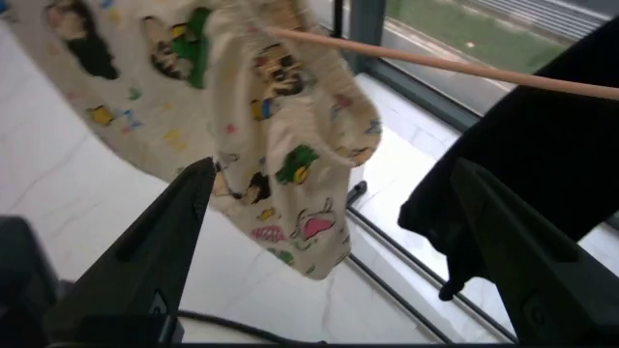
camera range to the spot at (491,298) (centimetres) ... 102
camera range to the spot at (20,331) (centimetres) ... 29
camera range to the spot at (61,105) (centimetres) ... 176
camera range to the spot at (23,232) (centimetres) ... 35
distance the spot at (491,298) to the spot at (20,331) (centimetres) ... 116
